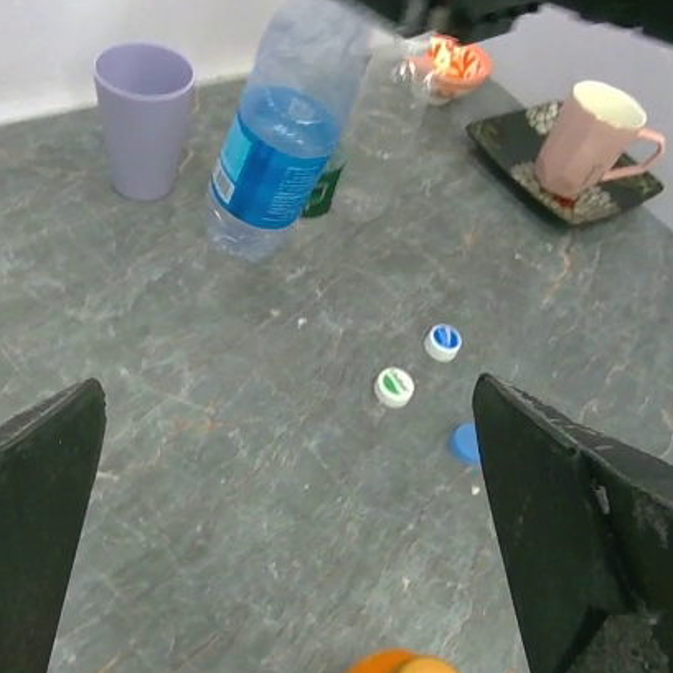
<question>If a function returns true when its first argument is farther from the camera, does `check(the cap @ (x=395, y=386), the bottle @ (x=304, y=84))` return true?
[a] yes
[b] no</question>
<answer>[a] yes</answer>
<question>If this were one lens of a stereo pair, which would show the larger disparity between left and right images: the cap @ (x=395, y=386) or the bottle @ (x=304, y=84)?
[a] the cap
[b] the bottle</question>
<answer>[b] the bottle</answer>
